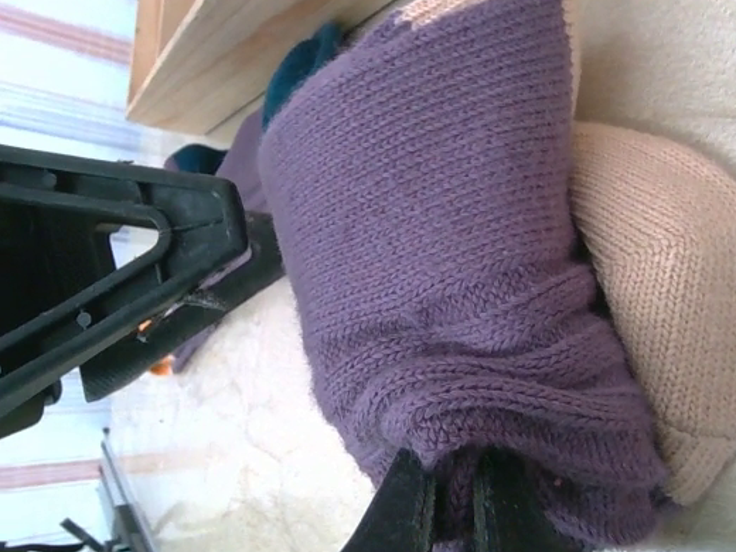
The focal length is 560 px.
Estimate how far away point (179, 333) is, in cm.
16.9
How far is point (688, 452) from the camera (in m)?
0.089
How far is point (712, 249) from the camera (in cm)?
8.4
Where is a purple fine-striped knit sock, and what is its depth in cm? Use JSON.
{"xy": [415, 166], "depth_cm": 8.4}
